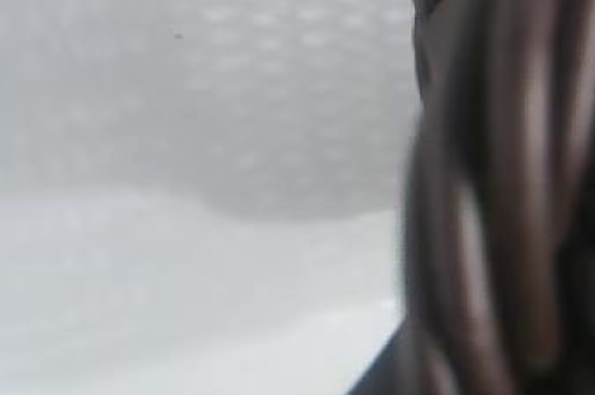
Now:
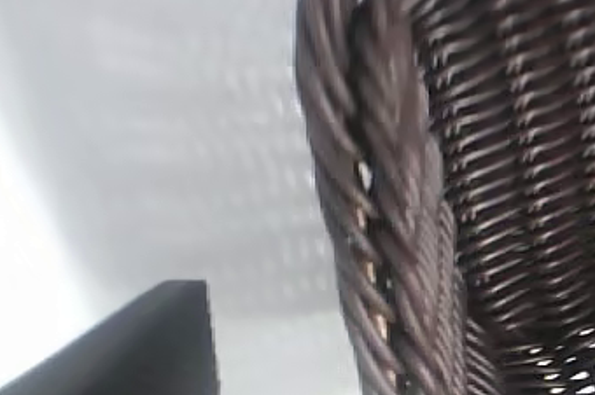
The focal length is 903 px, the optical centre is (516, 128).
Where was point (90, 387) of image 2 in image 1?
on the gripper
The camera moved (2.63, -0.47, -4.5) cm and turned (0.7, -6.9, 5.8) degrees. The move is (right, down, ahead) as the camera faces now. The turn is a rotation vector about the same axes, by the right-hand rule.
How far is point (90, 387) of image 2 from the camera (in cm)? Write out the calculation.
Match in image 1: it moves with the camera, so can't triangulate
Estimated depth ≈ 8.9 cm
